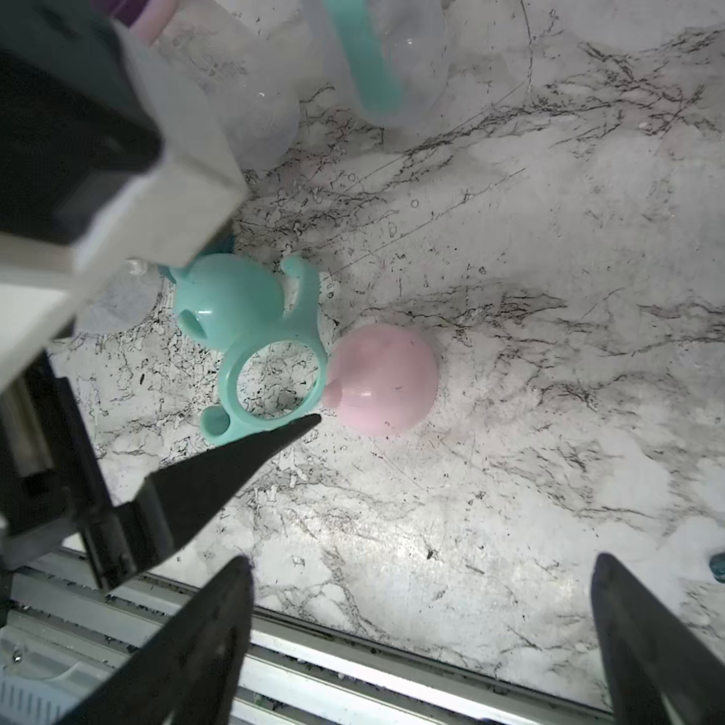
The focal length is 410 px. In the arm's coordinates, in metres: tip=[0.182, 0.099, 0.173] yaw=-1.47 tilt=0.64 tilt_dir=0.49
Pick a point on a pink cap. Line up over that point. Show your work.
Pink cap: pixel (386, 380)
Going straight down, the gripper lands at: (496, 473)
Gap right in the picture ≈ -0.055 m
Gap up in the picture ≈ 0.051 m
Picture right, in the arm's axes = (cos(yaw), sin(yaw)) = (cos(-1.47), sin(-1.47)) = (0.101, -0.995)
Picture up, in the arm's axes = (-sin(yaw), cos(yaw)) = (0.995, 0.101)
Move = gap right · picture right + gap up · picture up = -0.055 · (0.101, -0.995) + 0.051 · (0.995, 0.101) = (0.045, 0.060) m
Target = tip + move = (0.182, 0.099) + (0.045, 0.060) = (0.227, 0.159) m
Distance to move = √(0.045² + 0.060²) = 0.075 m
Already lined up (within 0.02 m)? 0.075 ≥ 0.02, so no
